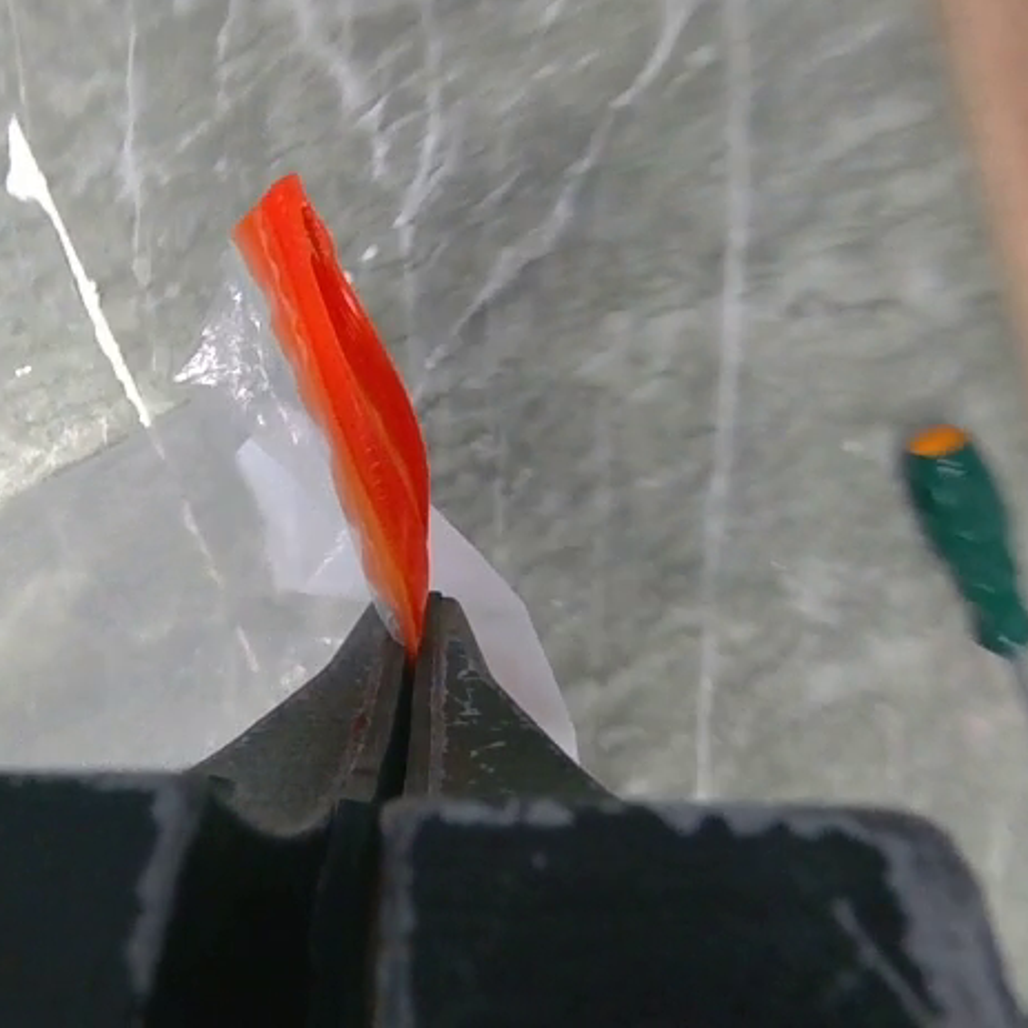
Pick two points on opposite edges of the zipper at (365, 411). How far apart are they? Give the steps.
Actual size ≈ 1.2 cm
Endpoints: (322, 428), (407, 395)
Apparent size = √((407 − 322)² + (428 − 395)²) = 91 px
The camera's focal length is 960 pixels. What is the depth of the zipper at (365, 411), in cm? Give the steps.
Distance = focal length × actual size ÷ apparent size = 960 × 1.2 ÷ 91 = 12.7 cm
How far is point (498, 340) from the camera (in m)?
0.296
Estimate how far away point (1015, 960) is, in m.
0.375
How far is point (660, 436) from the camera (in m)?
0.312
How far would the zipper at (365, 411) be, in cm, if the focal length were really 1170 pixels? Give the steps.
Distance = focal length × actual size ÷ apparent size = 1170 × 1.2 ÷ 91 = 15.4 cm
